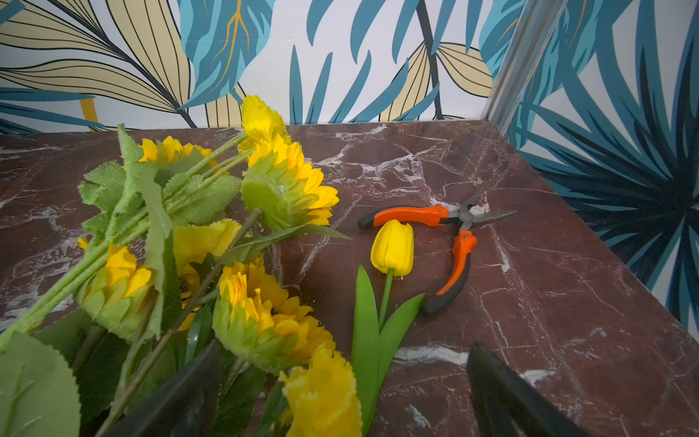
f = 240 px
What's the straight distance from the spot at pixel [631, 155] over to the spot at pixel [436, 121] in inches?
9
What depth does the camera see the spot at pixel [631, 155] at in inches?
10
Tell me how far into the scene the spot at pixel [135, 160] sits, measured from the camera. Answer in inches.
7
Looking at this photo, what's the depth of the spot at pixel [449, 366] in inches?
7
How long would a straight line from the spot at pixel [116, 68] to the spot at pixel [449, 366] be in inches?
21
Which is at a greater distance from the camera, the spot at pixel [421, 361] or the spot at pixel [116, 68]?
spot at pixel [116, 68]
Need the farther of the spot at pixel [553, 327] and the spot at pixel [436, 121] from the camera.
spot at pixel [436, 121]
